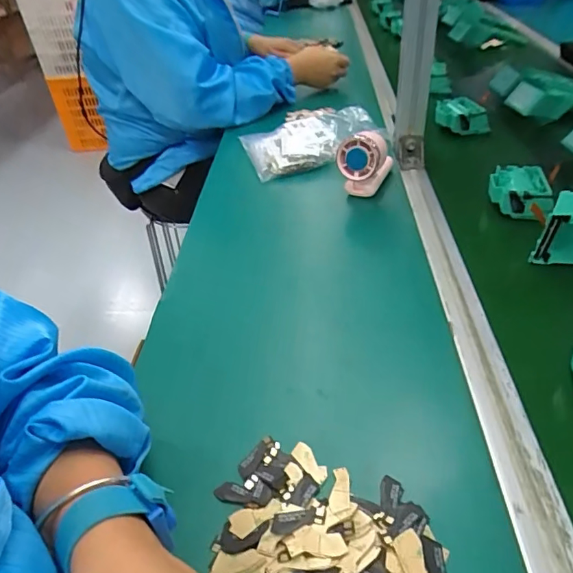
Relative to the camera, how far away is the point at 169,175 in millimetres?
1040

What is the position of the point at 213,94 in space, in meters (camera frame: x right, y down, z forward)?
(-0.132, -0.347, 0.864)

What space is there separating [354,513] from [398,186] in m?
0.498

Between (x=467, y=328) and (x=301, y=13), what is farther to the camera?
(x=301, y=13)

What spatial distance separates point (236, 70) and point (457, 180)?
0.487m

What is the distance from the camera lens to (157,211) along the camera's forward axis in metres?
1.158

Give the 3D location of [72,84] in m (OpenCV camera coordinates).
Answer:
(-1.039, -0.980, 2.317)

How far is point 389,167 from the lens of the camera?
716mm

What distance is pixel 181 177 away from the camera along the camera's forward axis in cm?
107.1

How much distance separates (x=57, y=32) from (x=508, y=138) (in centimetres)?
228.5

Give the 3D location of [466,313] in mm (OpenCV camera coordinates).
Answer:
(177, 27, 468)

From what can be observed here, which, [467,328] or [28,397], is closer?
[28,397]

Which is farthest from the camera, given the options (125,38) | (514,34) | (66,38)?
(66,38)

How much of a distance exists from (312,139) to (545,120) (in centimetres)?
43.1

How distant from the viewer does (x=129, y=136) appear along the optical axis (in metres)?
1.027

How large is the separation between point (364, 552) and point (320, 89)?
98.2 centimetres

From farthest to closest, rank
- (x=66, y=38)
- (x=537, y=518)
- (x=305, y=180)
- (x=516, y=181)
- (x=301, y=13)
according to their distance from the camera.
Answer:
(x=66, y=38)
(x=301, y=13)
(x=305, y=180)
(x=516, y=181)
(x=537, y=518)

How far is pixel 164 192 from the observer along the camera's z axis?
1.095 m

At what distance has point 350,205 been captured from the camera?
0.673 meters

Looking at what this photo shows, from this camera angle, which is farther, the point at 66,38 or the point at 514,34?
the point at 66,38

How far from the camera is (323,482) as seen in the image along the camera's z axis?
34.4cm

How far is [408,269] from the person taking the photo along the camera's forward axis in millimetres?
642

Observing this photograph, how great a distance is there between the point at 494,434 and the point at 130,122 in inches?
36.01
